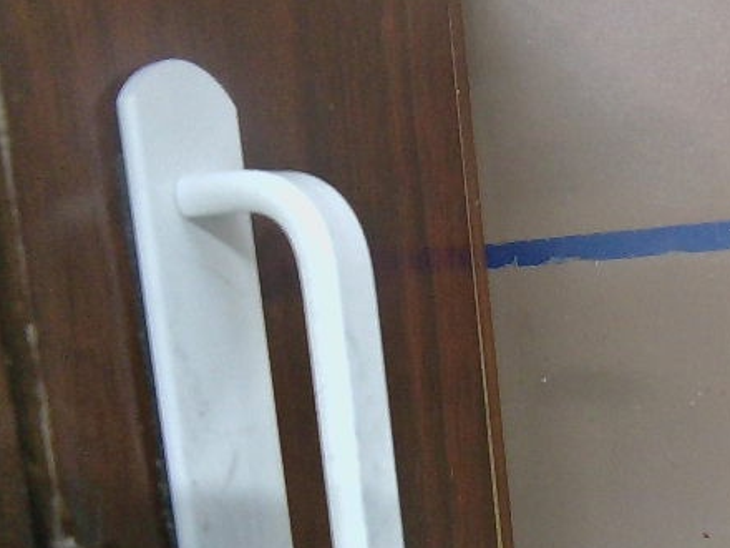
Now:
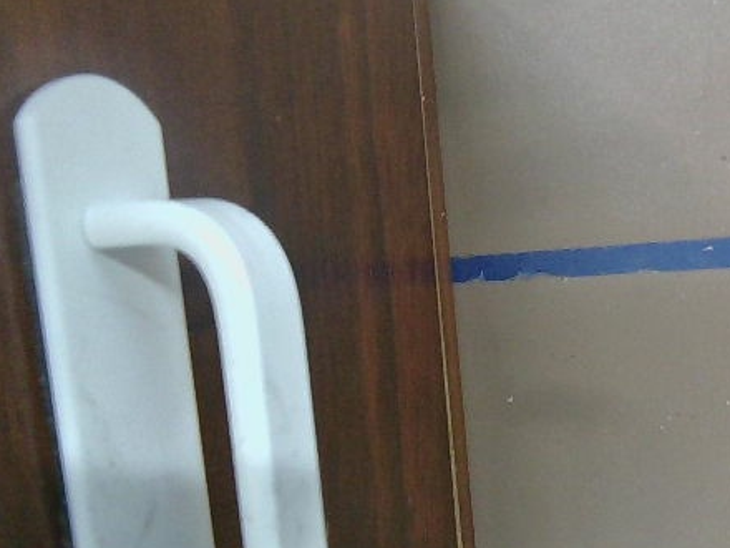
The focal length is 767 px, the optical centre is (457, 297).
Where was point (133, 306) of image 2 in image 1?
[217, 271]
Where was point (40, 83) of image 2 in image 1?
[136, 67]
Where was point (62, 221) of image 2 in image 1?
[157, 191]
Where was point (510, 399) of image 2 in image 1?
[544, 379]
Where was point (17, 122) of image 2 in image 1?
[120, 100]
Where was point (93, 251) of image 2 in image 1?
[184, 219]
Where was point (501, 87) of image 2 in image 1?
[532, 79]
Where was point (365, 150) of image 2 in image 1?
[408, 138]
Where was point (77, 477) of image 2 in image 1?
[173, 427]
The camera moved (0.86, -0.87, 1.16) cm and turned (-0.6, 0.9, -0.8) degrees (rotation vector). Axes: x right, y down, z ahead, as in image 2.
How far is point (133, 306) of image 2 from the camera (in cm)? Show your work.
Match in image 1: (217, 271)
Lens distortion: small
Corrected for the turn = (217, 271) rotated by (0.6, -0.9, 0.8) degrees = (204, 259)
Disparity in x = 204 - 133 = 71 px
Pixels from centre = 204 - 457 = -253 px
Depth = (focal length * move right - pixels from centre * move ahead) / disparity = (767 * 0.86 - (-253) * 1.16) / 71 = (659.62 - (-293.48)) / 71 = 953.1 / 71 = 13.4 cm
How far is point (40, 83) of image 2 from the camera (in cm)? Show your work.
Match in image 1: (136, 67)
Lens distortion: small
Corrected for the turn = (136, 67) rotated by (0.6, -0.9, 0.8) degrees = (124, 52)
Disparity in x = 124 - 40 = 84 px
Pixels from centre = 124 - 457 = -333 px
Depth = (focal length * move right - pixels from centre * move ahead) / disparity = (767 * 0.86 - (-333) * 1.16) / 84 = (659.62 - (-386.28)) / 84 = 1045.9 / 84 = 12.5 cm
